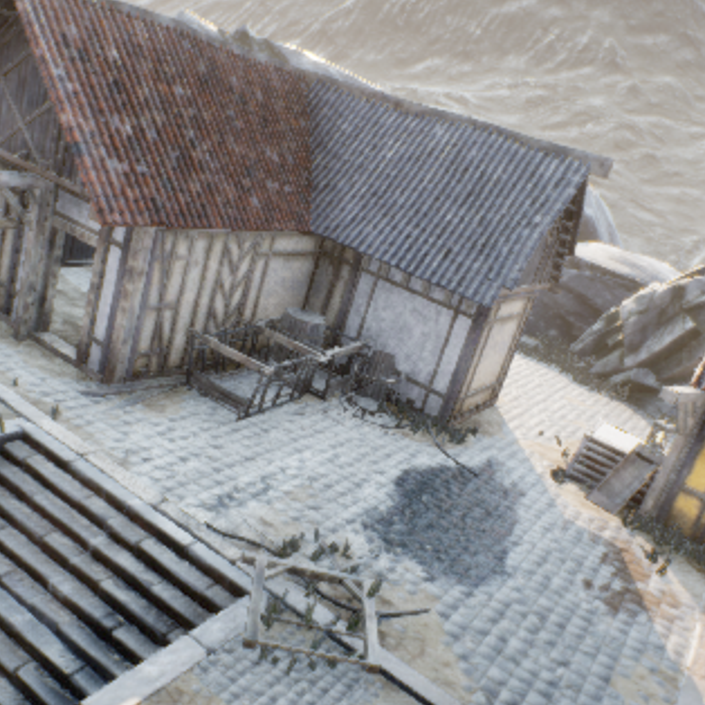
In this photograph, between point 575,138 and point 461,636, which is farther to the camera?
point 575,138

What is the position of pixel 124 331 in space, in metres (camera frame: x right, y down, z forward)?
(-3.78, -0.35, 12.09)

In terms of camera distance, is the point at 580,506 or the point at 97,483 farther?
the point at 580,506

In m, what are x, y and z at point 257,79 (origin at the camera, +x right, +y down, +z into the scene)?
(-2.05, -5.93, 15.76)

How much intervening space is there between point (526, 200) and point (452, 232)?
1.62 metres

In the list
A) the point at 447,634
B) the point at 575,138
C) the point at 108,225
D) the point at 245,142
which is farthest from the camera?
the point at 575,138

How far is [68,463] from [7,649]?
8.19 ft

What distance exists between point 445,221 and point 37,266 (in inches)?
304

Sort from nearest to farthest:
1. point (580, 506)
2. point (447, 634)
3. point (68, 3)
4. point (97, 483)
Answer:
point (447, 634), point (97, 483), point (68, 3), point (580, 506)

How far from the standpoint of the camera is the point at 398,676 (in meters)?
7.85

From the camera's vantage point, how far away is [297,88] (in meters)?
17.0

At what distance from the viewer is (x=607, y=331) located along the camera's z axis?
922 inches

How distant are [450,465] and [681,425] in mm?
4179

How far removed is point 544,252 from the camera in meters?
15.9

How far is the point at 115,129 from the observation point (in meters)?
11.6

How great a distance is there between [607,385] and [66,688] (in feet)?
58.2

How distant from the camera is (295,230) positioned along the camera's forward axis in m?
14.6

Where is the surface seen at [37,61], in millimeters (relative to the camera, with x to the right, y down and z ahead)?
(-5138, -4748, 11937)

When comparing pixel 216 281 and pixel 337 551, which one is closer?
pixel 337 551

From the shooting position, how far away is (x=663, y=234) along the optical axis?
53.9 metres

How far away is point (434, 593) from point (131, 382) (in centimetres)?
642

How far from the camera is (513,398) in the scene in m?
18.5

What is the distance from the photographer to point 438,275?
13.9 metres
